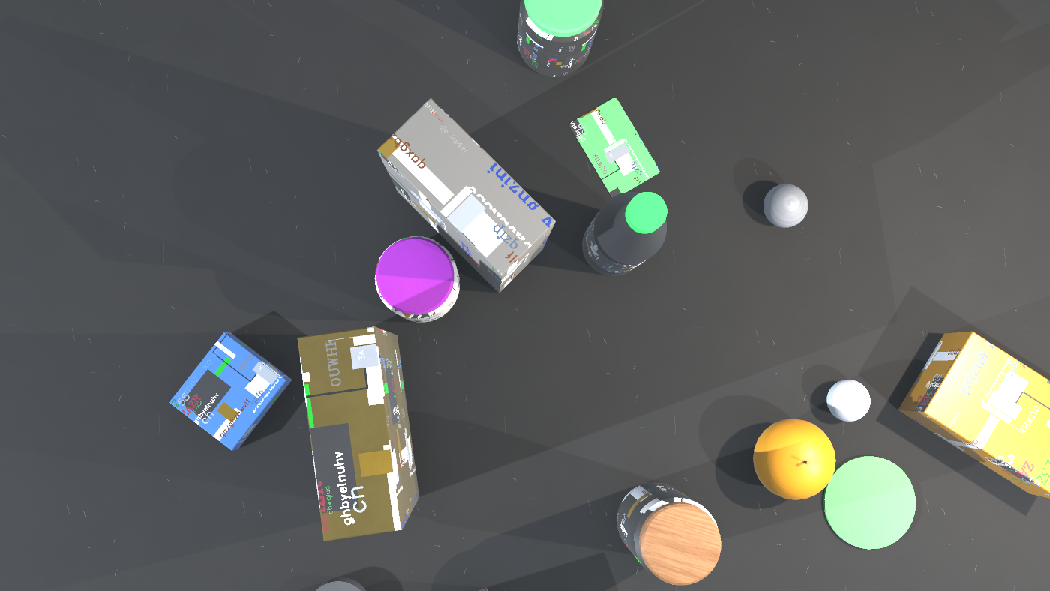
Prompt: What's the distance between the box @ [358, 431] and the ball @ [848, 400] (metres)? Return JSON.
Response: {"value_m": 0.469}

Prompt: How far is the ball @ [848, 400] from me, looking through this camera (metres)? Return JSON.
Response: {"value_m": 1.033}

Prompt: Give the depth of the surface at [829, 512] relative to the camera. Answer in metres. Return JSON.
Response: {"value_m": 1.061}

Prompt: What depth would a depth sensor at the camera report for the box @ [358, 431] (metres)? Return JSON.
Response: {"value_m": 0.840}

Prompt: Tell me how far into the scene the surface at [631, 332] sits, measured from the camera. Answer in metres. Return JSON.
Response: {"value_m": 1.070}

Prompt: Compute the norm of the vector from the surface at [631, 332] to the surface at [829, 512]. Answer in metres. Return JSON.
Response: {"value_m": 0.255}

